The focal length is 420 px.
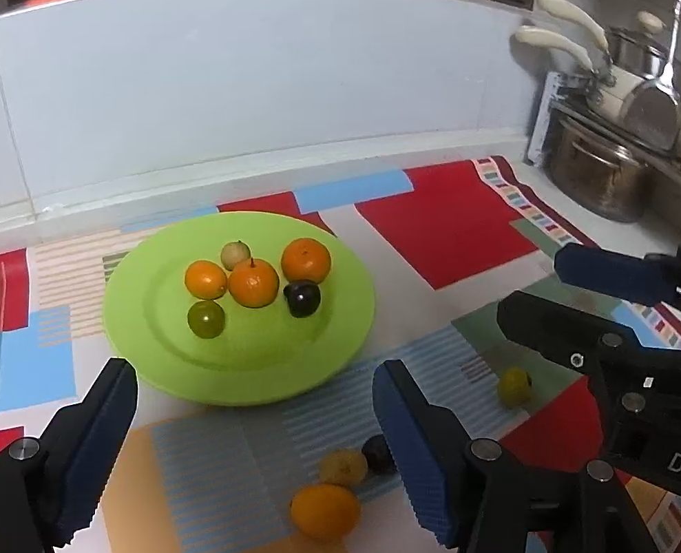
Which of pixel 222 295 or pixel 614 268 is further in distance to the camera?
pixel 222 295

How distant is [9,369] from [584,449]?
1.481 feet

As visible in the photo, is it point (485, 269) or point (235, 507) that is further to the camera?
point (485, 269)

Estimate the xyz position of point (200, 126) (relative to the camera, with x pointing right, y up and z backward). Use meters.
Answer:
(-0.135, 0.149, -0.381)

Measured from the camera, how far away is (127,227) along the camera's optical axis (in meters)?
0.38

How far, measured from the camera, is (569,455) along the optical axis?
0.27 m

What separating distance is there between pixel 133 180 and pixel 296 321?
0.22 metres

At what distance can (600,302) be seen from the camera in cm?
40.6

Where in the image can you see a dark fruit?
[378,454]

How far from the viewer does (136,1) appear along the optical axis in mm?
273

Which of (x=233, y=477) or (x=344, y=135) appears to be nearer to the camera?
(x=233, y=477)

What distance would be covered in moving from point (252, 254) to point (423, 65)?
31.5 cm

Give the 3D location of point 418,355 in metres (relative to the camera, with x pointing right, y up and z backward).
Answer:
(0.063, -0.061, -0.328)

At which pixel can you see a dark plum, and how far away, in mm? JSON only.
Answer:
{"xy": [302, 299], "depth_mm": 323}

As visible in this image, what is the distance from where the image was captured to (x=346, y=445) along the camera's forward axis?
0.857 feet

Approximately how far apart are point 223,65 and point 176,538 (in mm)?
387

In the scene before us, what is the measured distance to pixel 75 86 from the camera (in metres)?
0.29

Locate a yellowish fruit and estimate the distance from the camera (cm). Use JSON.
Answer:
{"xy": [342, 467], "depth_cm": 22.3}

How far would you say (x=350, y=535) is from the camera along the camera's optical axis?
0.21 m

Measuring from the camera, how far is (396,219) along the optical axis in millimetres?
468

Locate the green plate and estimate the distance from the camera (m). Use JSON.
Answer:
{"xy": [259, 368], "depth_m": 0.289}
